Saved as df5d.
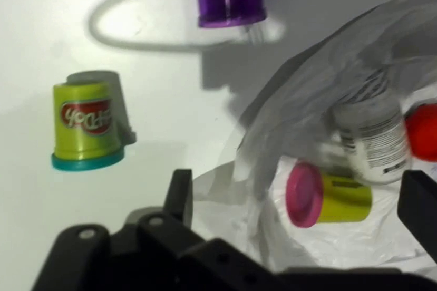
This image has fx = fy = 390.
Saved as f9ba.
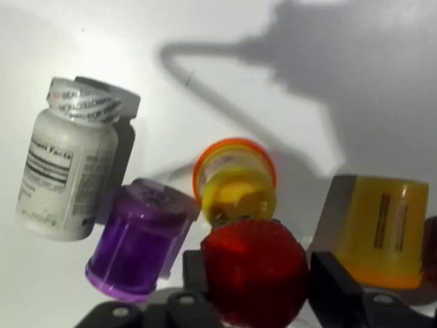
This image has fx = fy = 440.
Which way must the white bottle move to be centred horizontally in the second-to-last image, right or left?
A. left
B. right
A. left

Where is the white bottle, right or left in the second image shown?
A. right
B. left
B. left

